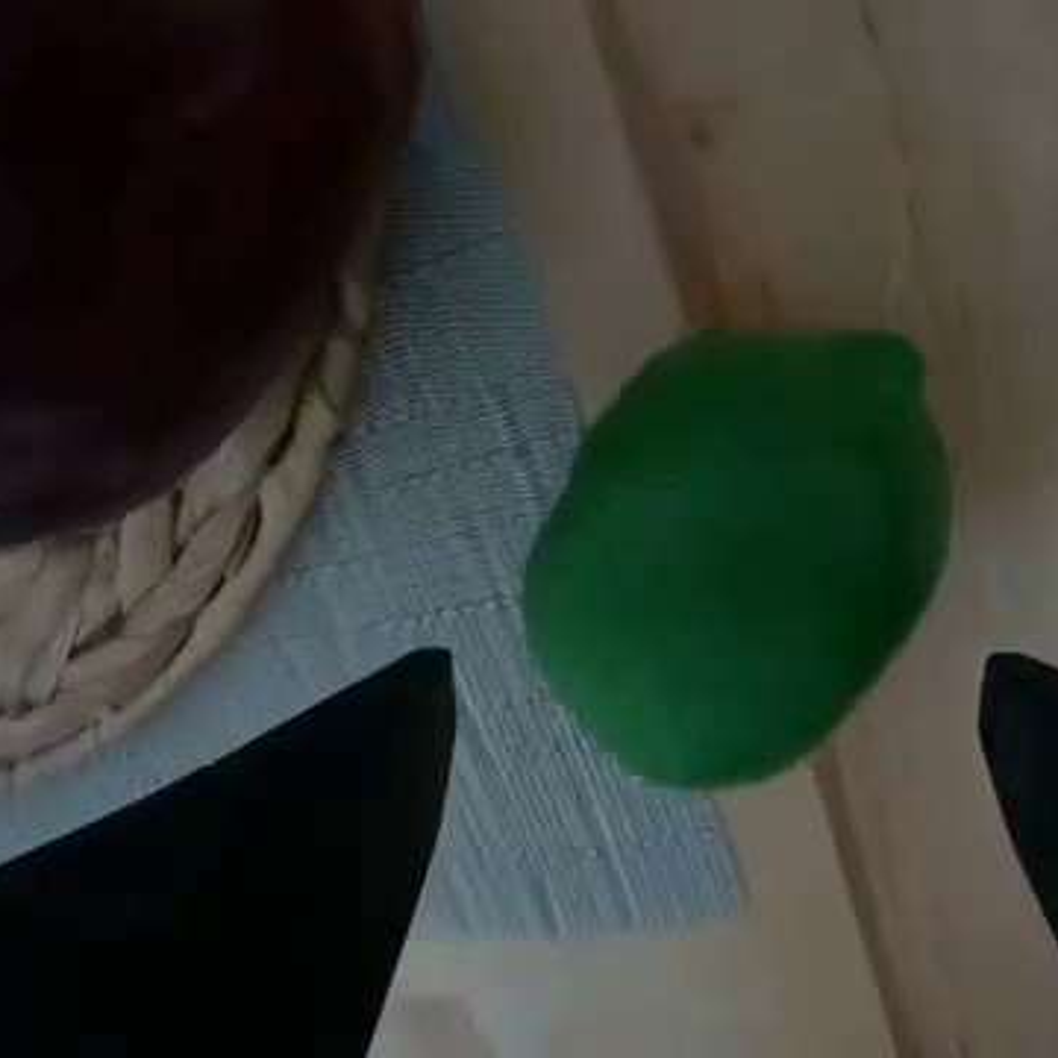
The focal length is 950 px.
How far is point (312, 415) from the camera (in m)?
0.151
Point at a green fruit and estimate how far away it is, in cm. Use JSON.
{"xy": [739, 556], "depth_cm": 11.1}
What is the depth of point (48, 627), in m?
0.180
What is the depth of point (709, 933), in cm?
18.9
